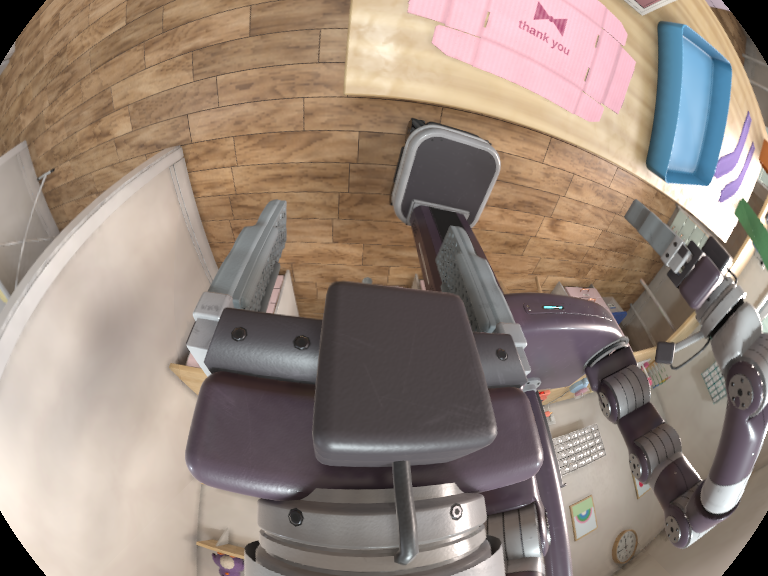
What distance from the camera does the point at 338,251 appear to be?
1539mm

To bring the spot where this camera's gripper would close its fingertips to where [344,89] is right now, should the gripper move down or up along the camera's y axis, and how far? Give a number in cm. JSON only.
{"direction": "up", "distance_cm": 25.3}

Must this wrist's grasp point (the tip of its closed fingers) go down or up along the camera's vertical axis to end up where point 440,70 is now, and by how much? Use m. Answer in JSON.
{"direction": "up", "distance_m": 0.280}

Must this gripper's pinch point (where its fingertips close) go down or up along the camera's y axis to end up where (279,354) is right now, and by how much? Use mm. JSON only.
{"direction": "down", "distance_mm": 51}

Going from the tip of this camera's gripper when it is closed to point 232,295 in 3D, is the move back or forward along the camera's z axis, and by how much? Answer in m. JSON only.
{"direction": "back", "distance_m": 0.070}

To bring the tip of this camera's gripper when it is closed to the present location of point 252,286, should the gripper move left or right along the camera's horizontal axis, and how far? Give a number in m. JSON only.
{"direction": "left", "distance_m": 0.039}

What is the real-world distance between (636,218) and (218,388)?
0.364m

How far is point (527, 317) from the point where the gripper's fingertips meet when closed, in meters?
0.300

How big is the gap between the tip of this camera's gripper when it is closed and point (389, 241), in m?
1.374

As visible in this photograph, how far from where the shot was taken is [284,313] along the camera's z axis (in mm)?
1526

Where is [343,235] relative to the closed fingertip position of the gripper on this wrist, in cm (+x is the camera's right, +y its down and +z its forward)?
(-21.6, -25.9, 130.7)

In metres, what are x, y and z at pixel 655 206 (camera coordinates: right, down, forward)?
(2.161, -0.649, 1.267)

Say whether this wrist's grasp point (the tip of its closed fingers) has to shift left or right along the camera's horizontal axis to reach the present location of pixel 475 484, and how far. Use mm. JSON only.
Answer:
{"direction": "right", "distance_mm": 32}

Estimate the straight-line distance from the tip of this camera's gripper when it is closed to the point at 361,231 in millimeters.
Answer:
1329

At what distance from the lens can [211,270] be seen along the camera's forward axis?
1.473 m

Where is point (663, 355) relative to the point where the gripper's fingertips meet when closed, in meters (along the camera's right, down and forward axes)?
(0.310, 0.106, 0.013)

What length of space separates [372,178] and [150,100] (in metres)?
1.291

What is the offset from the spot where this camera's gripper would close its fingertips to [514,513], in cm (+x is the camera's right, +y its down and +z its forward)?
(15.8, 28.9, 4.6)

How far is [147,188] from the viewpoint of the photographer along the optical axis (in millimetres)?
792

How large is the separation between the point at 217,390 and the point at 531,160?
153.1cm
